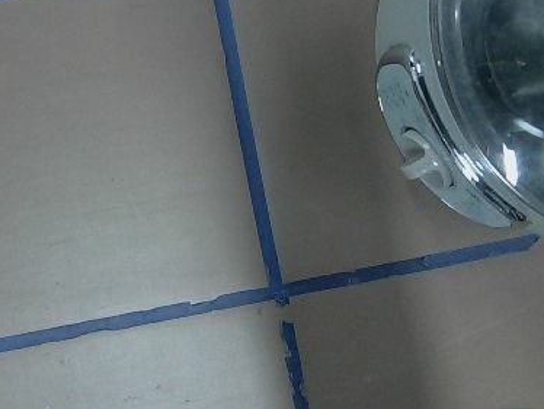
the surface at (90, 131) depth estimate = 453 mm.
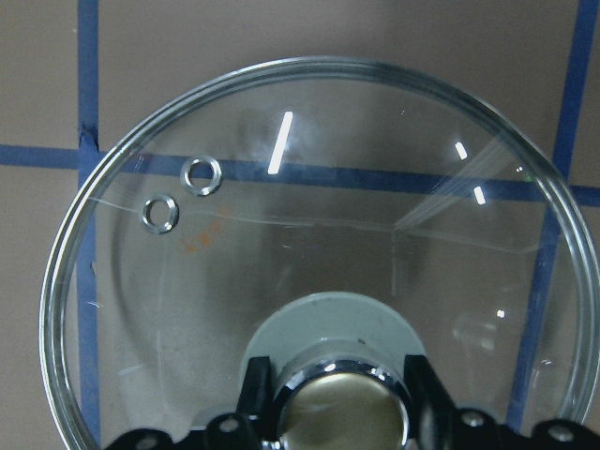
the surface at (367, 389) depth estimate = 131 mm.
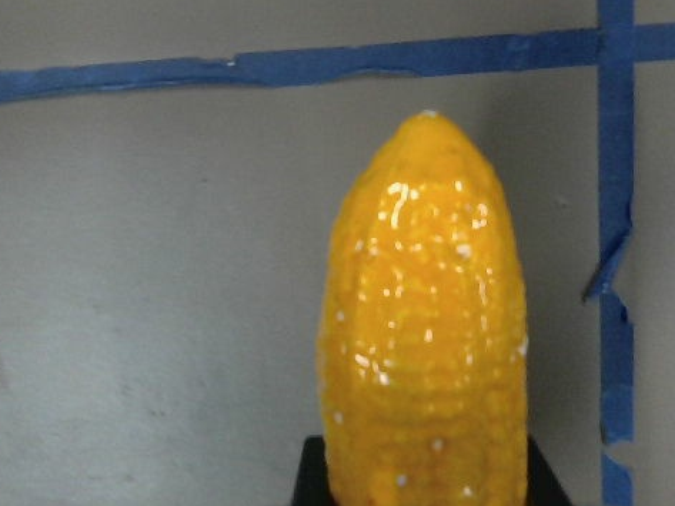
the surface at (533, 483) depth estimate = 133 mm.
